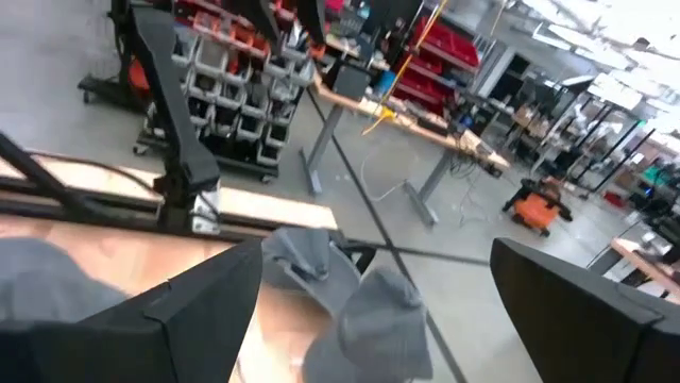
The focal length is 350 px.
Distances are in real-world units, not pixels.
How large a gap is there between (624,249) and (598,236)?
3545 mm

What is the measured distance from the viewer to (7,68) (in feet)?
7.30

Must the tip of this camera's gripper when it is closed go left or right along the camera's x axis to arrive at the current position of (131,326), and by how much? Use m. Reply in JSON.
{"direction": "left", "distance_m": 0.046}

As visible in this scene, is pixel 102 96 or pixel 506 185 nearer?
pixel 102 96

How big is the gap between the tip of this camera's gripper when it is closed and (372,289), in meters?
0.44

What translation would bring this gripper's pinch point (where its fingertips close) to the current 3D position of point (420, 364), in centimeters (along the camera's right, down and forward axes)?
(8.9, 19.7, 31.9)

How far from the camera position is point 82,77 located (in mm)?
2520

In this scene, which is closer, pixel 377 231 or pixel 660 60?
pixel 377 231

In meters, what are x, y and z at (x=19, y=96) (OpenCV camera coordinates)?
(-1.949, -0.587, 2.051)

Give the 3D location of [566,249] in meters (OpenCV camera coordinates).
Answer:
(2.710, 0.674, 4.077)

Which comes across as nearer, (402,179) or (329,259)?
(329,259)

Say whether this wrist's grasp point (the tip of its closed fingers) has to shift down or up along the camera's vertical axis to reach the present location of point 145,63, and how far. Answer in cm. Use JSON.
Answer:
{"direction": "up", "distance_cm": 23.1}

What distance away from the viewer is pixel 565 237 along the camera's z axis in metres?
4.40

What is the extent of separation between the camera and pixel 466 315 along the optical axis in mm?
2270

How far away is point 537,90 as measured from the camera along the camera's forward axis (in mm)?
5432

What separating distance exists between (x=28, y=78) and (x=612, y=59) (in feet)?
22.95

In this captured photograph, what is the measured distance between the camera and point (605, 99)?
5261mm

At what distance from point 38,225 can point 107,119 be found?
2078 mm

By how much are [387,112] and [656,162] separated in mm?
5037

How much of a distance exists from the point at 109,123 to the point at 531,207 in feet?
14.03

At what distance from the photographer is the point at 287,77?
208.4 cm

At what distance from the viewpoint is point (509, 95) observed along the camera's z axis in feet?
18.24

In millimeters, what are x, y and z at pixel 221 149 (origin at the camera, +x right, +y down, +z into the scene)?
(-812, -297, 2313)

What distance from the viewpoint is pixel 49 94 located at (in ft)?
7.20

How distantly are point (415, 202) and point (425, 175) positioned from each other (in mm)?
875

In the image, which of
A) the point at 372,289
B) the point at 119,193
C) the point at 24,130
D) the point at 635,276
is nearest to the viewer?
the point at 372,289

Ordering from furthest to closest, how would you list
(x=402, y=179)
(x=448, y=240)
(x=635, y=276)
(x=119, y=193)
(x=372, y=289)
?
1. (x=402, y=179)
2. (x=448, y=240)
3. (x=635, y=276)
4. (x=119, y=193)
5. (x=372, y=289)
